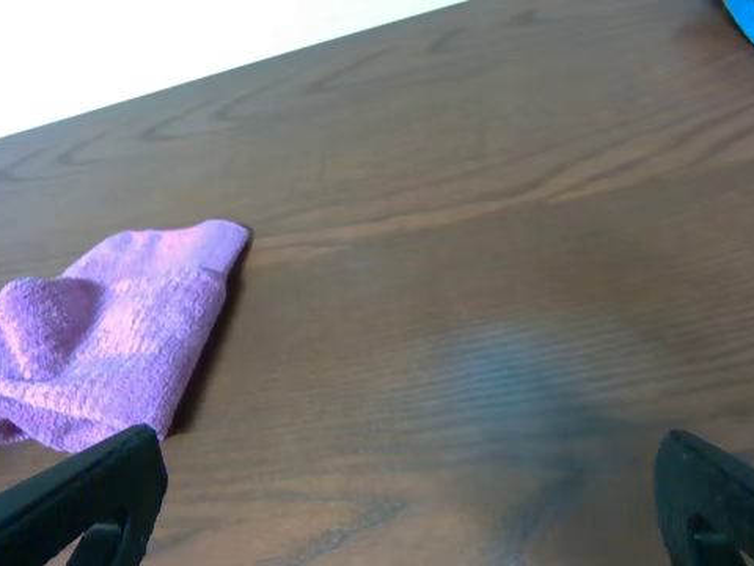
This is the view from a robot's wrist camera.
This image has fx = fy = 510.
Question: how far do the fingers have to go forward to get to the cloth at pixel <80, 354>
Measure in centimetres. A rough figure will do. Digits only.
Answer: 20

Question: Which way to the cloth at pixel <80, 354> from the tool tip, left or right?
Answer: left

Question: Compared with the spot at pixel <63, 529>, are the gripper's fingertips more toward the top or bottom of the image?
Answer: top

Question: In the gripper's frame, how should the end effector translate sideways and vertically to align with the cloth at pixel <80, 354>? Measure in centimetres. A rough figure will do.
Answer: left 21, down 11

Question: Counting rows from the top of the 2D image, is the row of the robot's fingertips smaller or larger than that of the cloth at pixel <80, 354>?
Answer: larger

